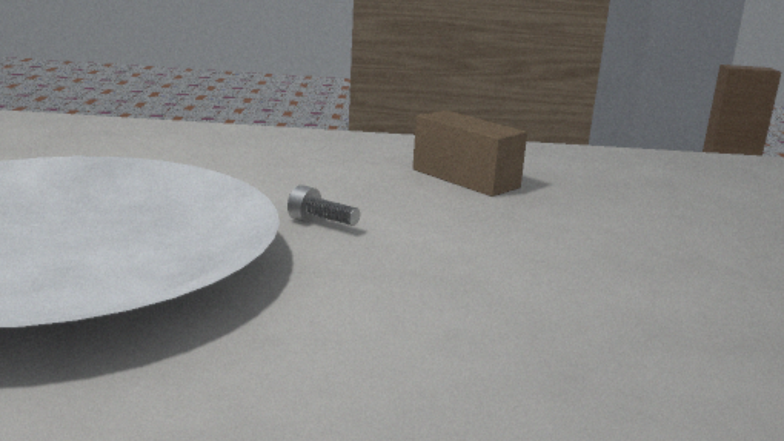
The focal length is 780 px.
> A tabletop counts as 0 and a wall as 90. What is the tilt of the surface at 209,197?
26 deg
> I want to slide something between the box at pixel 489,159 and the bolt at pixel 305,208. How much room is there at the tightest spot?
12.4cm
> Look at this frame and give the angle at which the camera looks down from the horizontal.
21 deg
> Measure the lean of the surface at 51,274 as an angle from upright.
90 deg
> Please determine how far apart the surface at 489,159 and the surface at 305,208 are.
15.0cm
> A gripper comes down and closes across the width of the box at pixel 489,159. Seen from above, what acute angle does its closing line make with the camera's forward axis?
45 deg
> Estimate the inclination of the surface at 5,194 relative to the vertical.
65 deg
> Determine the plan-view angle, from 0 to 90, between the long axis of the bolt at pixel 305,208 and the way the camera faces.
61 deg
